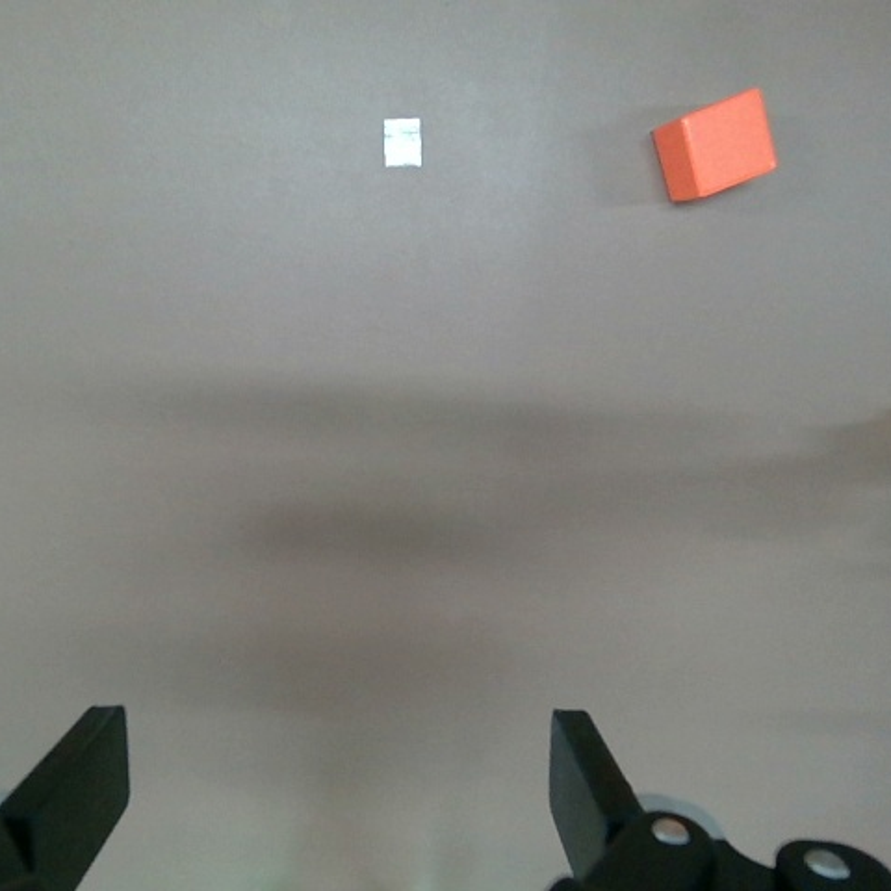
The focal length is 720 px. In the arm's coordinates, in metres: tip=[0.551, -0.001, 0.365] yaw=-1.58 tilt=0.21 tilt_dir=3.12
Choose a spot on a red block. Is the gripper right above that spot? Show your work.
Red block: pixel (717, 147)
Going straight down, the gripper lands at: (372, 390)
Error right in the picture ≈ 0.216 m
Error up in the picture ≈ 0.157 m
Picture right, in the arm's axes = (cos(yaw), sin(yaw)) = (cos(-1.58), sin(-1.58)) = (-0.009, -1.000)
Picture up, in the arm's axes = (-sin(yaw), cos(yaw)) = (1.000, -0.009)
Move = error right × picture right + error up × picture up = 0.216 × (-0.009, -1.000) + 0.157 × (1.000, -0.009) = (0.155, -0.217) m
Target = tip + move = (0.551, -0.001) + (0.155, -0.217) = (0.706, -0.218) m
Length of the move = √(0.155² + (-0.217)²) = 0.267 m
Lined up (within 0.02 m)? 0.267 ≥ 0.02, so no
